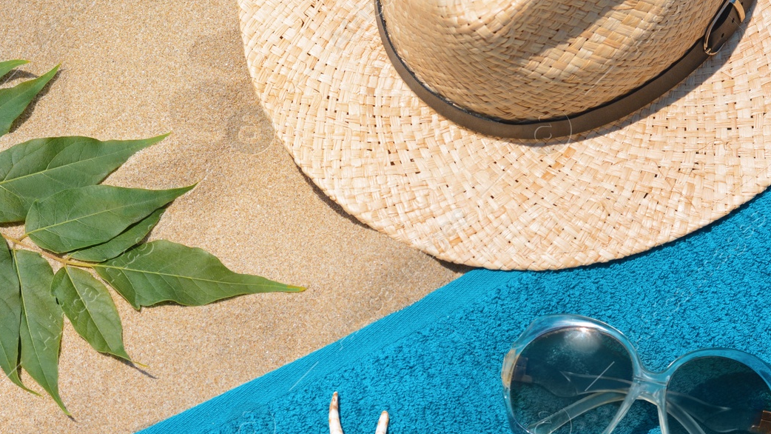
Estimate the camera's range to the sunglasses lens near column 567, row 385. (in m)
0.492
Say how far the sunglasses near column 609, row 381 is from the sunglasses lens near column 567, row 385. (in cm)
2.1
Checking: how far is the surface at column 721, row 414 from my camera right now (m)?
0.488
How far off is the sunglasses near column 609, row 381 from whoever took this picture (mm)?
493
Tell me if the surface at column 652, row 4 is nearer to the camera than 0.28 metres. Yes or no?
No.
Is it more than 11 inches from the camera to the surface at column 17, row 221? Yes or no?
Yes.
